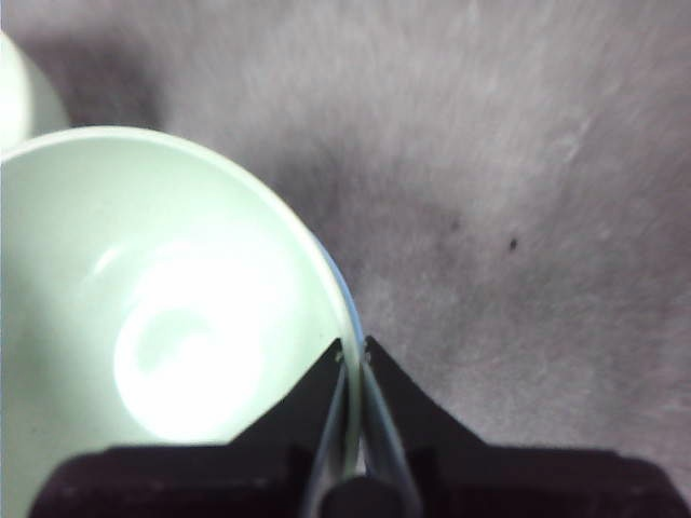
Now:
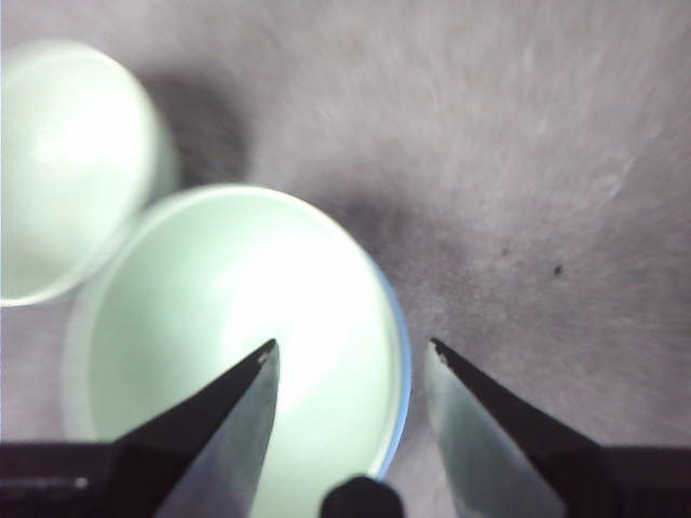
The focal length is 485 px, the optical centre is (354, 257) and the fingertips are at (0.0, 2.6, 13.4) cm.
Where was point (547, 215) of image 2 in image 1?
[500, 182]
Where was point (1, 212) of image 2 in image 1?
out of view
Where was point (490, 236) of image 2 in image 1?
[438, 209]
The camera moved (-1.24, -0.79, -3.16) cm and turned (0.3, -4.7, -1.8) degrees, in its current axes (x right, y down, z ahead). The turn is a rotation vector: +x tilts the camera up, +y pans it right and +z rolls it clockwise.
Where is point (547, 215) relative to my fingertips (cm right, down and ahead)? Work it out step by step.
Same point in image 1: (500, 182)
Lens distortion: small
Corrected for the turn = (500, 182) rotated by (-0.3, 4.7, 1.8) degrees = (547, 188)
Shift in y = 188 - 215 = -27 px
Pixels from centre = 188 - 257 = -69 px
Depth = (focal length · move down - pixels from centre · move ahead) / shift = (485 · (-0.79) - (-69) · (-3.16)) / (-27) = (-383.15 - 218.04) / (-27) = -601.19 / (-27) = 22.3 cm
Right of the camera = (x - centre x) · depth / focal length = (547 - 354) · 22.3 / 485 = 8.9 cm
Down from the camera = (y - centre y) · depth / focal length = (215 - 257) · 22.3 / 485 = -1.9 cm
From the fingertips = (right, down, depth) - fingertips = (8.9, -1.9, 22.3) - (0.0, 2.6, 13.4) = (8.9, -4.5, 8.9) cm
Between the fingers? no
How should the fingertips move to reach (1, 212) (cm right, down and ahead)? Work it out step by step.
Same point in image 1: out of view, so can't triangulate
Estimated depth ≈ 27.2 cm
Right of the camera = (x - centre x) · depth / focal length = (1 - 354) · 27.2 / 485 = -19.8 cm
Down from the camera = (y - centre y) · depth / focal length = (212 - 257) · 27.2 / 485 = -2.5 cm
From the fingertips = (right, down, depth) - fingertips = (-19.8, -2.5, 27.2) - (0.0, 2.6, 13.4) = (-19.8, -5.1, 13.8) cm
Between the fingers? no
